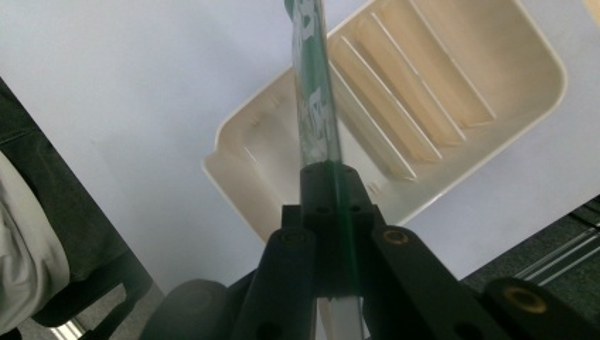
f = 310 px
camera distance difference the spot at (500, 247) vs the spot at (422, 200)	8.9 cm.
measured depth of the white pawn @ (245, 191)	Not in the image.
depth reading for the spot at (130, 218)	32.2 cm.
ribbed tray pixel	(453, 78)
